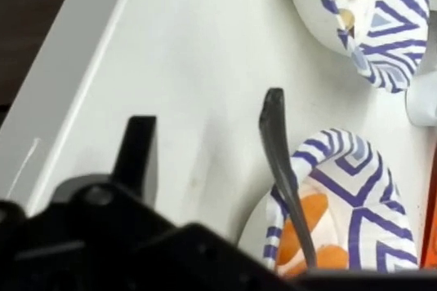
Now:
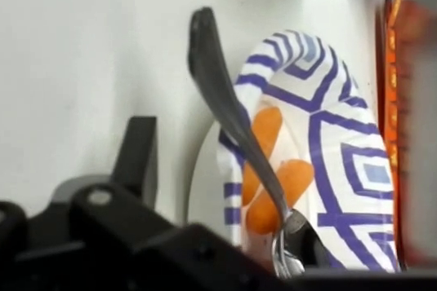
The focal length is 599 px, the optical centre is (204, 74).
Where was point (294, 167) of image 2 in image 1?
[332, 250]
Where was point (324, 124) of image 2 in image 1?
[364, 220]
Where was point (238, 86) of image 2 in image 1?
[293, 158]
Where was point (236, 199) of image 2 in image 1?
[276, 242]
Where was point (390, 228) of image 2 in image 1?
out of view
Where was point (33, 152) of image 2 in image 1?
hidden
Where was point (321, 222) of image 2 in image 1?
out of view
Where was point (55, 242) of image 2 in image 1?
on the gripper
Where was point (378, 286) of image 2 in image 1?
on the gripper
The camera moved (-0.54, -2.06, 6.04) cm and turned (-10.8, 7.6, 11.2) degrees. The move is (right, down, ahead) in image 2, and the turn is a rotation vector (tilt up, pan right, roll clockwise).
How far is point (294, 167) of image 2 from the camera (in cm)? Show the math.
Same point in image 1: (332, 250)
Lens distortion: small
Without the rotation = (332, 250) rotated by (10.8, -7.6, -11.2) degrees = (267, 112)
Parallax in y = 112 − 167 = -55 px
Pixels from centre = 112 − 74 = 38 px
Depth = (focal length × move down − pixels from centre × move ahead) ÷ parallax = (599 × (-2.06) − 38 × 6.04) ÷ (-55) = (-1233.94 − 229.52) ÷ (-55) = -1463.46 ÷ (-55) = 26.6 cm
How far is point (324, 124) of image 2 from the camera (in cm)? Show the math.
Same point in image 1: (364, 220)
Lens distortion: small
Without the rotation = (364, 220) rotated by (10.8, -7.6, -11.2) degrees = (292, 78)
Parallax in y = 78 − 124 = -46 px
Pixels from centre = 78 − 74 = 4 px
Depth = (focal length × move down − pixels from centre × move ahead) ÷ parallax = (599 × (-2.06) − 4 × 6.04) ÷ (-46) = (-1233.94 − 24.16) ÷ (-46) = -1258.1 ÷ (-46) = 27.3 cm
